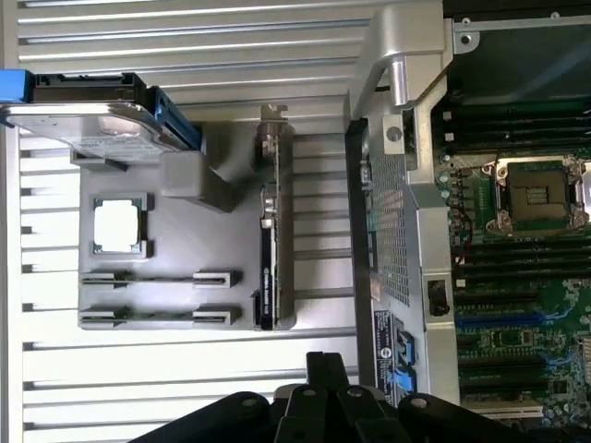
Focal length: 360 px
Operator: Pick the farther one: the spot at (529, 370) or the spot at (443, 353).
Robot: the spot at (529, 370)
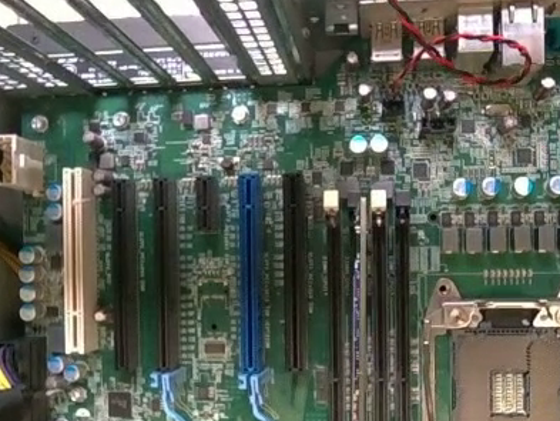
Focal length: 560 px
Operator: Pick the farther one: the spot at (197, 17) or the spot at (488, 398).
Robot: the spot at (488, 398)
